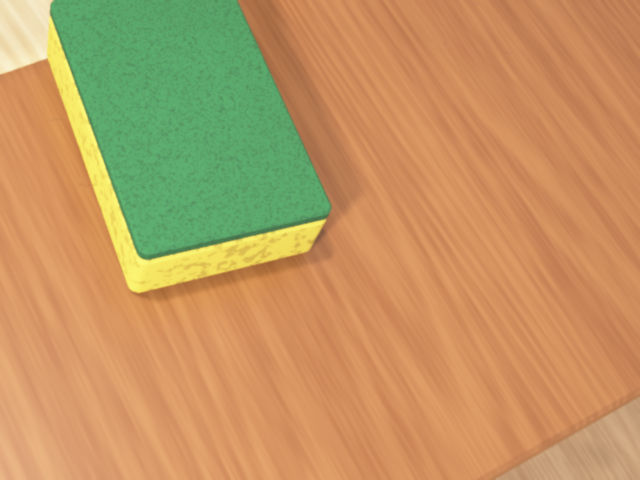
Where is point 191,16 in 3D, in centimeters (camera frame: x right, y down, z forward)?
(-4.9, -8.5, 38.0)

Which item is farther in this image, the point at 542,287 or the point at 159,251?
the point at 542,287

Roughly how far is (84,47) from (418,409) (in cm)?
17.8

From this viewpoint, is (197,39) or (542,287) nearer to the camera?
(197,39)

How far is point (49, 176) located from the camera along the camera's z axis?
36.5 cm

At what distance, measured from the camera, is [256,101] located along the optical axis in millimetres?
368

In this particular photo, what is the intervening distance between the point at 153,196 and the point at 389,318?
10.1cm

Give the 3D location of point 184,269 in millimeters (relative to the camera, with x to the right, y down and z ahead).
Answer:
(-47, 10, 347)

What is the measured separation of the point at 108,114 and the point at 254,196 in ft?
0.192

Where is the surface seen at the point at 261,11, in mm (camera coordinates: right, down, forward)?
(-25, -100, 434)

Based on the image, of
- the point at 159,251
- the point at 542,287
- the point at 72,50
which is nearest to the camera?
the point at 159,251

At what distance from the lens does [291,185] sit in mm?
354

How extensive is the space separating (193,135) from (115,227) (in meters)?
0.042

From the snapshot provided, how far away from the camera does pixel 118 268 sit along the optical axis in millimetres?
354

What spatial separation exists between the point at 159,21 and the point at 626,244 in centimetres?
21.5

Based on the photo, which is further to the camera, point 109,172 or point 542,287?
point 542,287

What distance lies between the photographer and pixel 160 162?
1.127ft

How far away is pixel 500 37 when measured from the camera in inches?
18.38

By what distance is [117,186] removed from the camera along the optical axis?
1.098 feet

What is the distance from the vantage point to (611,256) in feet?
1.376

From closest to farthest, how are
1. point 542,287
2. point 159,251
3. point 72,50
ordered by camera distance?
point 159,251, point 72,50, point 542,287

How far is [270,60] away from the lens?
421 millimetres
